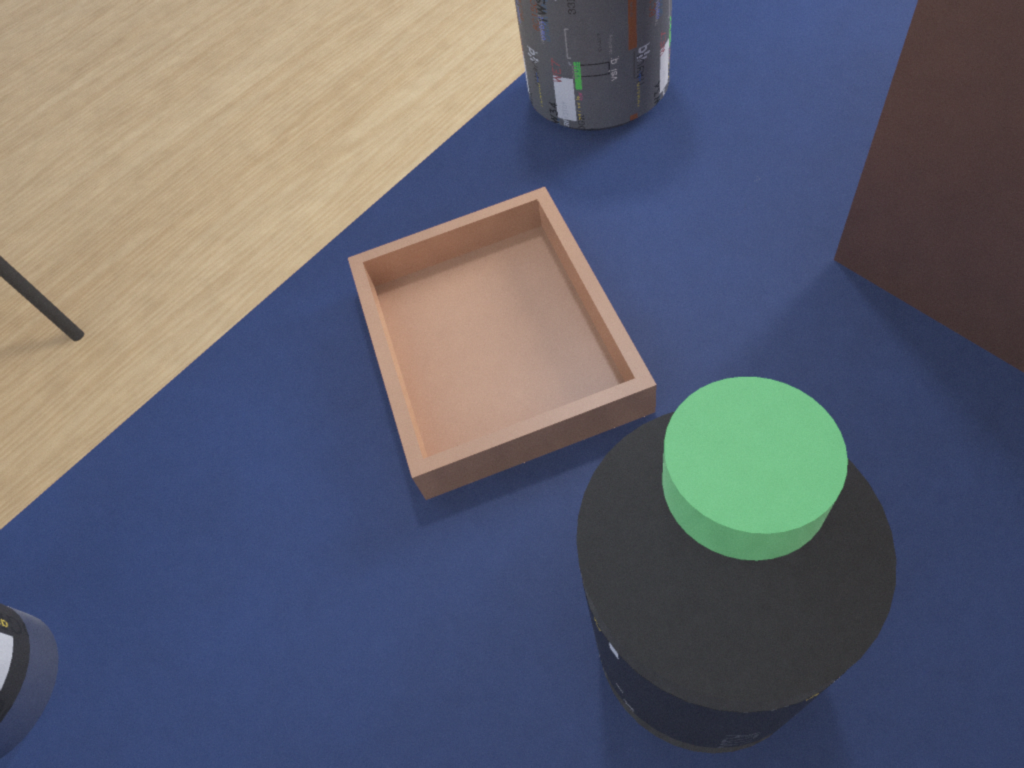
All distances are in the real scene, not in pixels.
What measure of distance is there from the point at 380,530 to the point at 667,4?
27.2 cm

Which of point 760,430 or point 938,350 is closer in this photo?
point 760,430

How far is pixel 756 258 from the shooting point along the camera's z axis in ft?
1.041

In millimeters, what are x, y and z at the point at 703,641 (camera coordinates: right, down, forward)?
(37, 49, 138)

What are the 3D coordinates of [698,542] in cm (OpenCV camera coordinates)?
(3.4, 2.9, 12.9)

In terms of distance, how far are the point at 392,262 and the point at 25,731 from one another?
0.226m

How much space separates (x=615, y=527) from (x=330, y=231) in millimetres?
1561

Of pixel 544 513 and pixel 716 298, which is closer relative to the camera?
pixel 544 513

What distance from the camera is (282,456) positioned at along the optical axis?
11.79 inches

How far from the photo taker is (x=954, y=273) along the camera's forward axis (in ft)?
0.873

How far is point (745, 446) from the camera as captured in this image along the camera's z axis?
12.4 centimetres

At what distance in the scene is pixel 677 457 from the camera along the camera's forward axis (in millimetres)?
125

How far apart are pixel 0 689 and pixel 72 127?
219.4 centimetres

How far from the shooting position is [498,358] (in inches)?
12.04

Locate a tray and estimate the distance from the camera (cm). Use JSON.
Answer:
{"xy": [496, 343], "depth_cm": 31.0}

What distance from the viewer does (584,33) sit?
0.328 m

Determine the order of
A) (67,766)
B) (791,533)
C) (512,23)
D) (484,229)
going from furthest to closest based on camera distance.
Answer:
(512,23) → (484,229) → (67,766) → (791,533)

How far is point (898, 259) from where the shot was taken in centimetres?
28.2
